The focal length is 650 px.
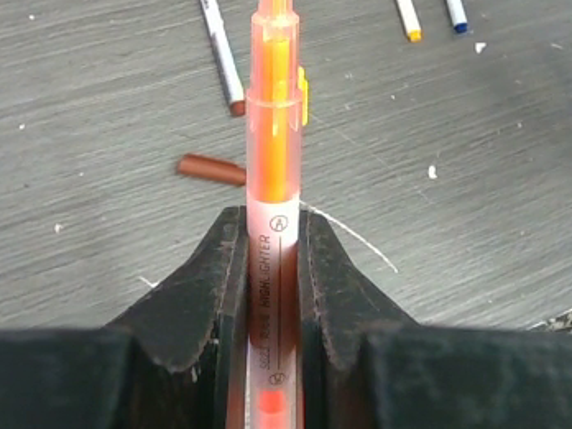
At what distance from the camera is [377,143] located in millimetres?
424

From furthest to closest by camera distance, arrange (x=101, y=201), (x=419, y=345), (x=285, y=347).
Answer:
(x=101, y=201)
(x=285, y=347)
(x=419, y=345)

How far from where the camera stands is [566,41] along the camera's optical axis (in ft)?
1.563

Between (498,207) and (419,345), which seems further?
(498,207)

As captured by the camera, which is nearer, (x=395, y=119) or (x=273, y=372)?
(x=273, y=372)

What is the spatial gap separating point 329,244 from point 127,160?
0.940 feet

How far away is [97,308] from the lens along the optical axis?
365 mm

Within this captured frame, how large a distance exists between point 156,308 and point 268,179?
0.112 ft

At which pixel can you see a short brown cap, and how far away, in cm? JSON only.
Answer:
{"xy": [212, 170], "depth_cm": 38.6}

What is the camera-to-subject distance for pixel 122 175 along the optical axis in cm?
38.3

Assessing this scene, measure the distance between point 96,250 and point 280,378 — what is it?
0.256 meters

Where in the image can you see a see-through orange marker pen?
(276, 115)

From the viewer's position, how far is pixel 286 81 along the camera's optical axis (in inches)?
4.14

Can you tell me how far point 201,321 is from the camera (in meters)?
0.085

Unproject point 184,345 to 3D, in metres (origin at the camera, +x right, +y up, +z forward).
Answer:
(-0.012, -0.015, 0.075)

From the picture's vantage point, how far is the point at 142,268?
375 millimetres

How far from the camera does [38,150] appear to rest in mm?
375

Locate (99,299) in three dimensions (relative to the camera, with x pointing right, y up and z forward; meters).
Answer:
(-0.105, -0.047, 0.366)
